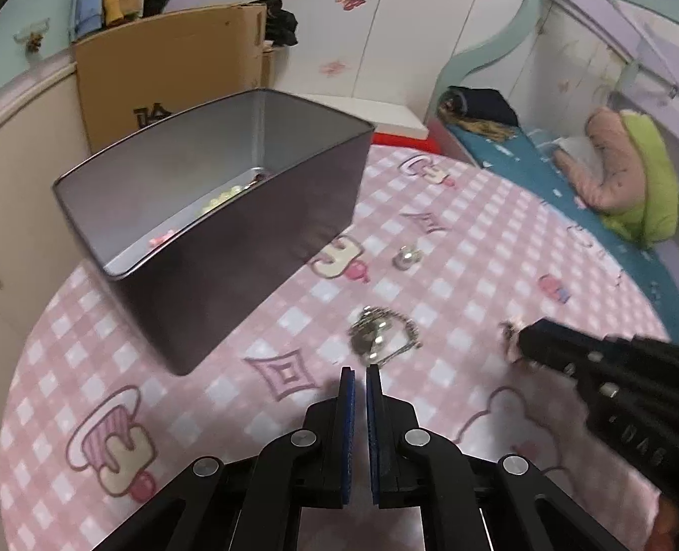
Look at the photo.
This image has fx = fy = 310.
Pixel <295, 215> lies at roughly 0.134 meters from the camera.
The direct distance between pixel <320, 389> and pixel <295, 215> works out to 0.076 meters.
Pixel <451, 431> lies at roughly 0.121 meters from the camera.
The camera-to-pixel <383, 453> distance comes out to 0.070 meters.
